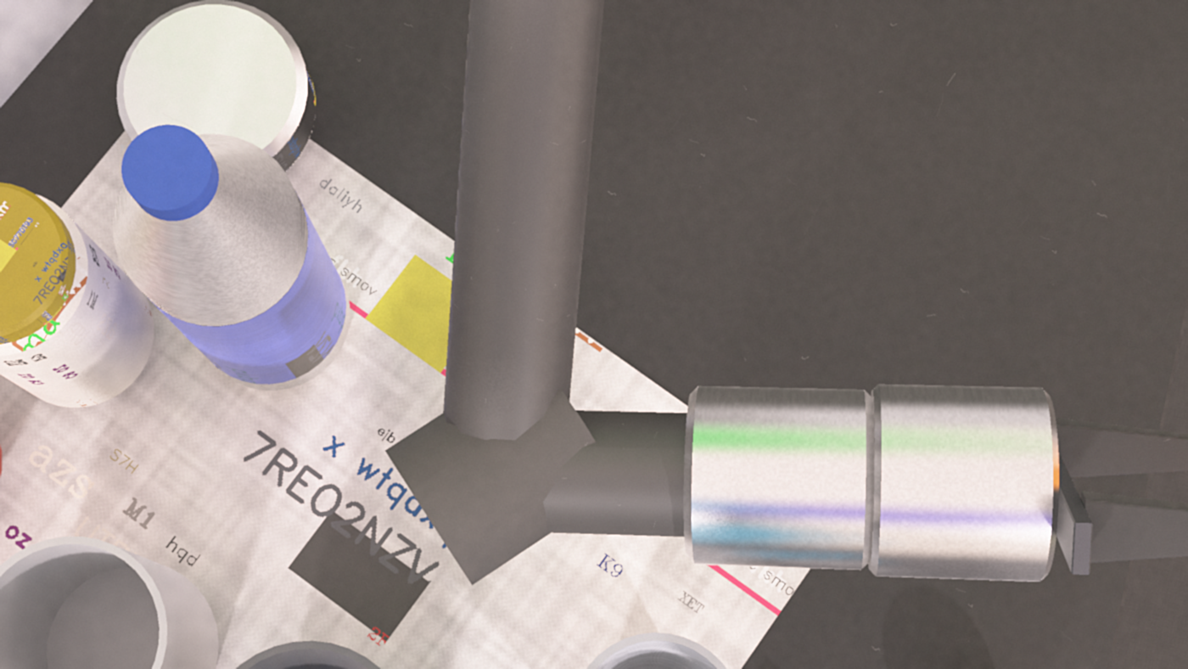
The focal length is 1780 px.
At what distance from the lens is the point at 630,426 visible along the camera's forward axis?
2.109ft

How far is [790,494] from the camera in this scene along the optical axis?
0.618 metres

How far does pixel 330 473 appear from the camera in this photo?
78.8 centimetres

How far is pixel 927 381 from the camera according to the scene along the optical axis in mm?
801

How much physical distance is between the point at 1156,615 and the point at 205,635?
1.020 m

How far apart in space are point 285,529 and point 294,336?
0.341ft

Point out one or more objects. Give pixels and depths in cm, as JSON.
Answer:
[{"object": "can", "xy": [220, 78], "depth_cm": 79.1}]

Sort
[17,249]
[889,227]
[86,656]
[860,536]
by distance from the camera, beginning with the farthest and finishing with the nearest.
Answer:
1. [889,227]
2. [86,656]
3. [17,249]
4. [860,536]

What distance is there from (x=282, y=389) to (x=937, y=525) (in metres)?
0.319

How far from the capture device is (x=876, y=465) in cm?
61.5

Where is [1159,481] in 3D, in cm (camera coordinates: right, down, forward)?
(49.4, 12.9, 155.2)

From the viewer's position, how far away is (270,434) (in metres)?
0.792

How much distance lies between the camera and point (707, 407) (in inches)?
24.97

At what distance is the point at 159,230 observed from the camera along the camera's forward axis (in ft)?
2.027

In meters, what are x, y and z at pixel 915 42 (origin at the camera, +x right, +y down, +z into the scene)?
(0.151, -0.137, 0.837)

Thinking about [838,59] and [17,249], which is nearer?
[17,249]

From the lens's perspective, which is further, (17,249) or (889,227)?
(889,227)

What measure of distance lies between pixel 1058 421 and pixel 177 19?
42.1cm
